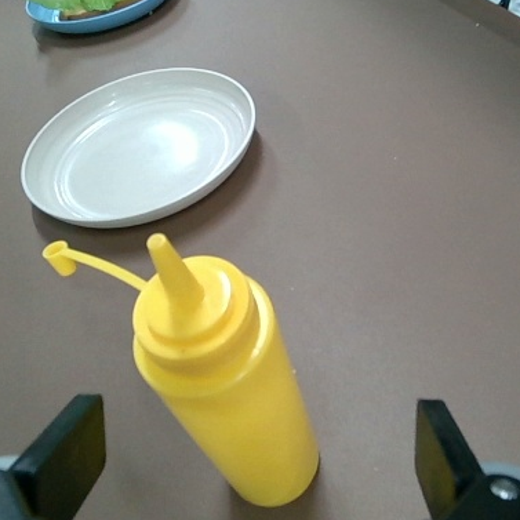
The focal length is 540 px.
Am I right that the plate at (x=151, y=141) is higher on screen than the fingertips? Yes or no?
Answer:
Yes
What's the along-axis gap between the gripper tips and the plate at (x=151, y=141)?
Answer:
32.1 cm
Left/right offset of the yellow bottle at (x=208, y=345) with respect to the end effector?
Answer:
1.6 cm left
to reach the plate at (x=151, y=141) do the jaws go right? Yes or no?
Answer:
No
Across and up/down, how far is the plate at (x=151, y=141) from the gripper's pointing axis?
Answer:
11.8 cm left, 9.0 cm up
